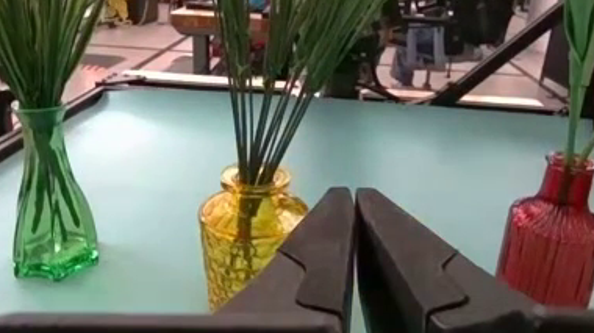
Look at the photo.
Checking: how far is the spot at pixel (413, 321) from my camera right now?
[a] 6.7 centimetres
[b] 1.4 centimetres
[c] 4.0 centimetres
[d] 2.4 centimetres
a

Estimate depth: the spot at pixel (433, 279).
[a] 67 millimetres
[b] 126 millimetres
a

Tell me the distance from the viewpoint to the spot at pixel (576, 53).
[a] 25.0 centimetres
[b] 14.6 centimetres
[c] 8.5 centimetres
a

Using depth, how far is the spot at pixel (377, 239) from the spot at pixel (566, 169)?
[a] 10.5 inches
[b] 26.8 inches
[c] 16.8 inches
a

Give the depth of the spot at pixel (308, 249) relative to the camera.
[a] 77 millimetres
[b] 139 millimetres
a

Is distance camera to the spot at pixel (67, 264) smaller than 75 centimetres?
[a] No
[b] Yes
b

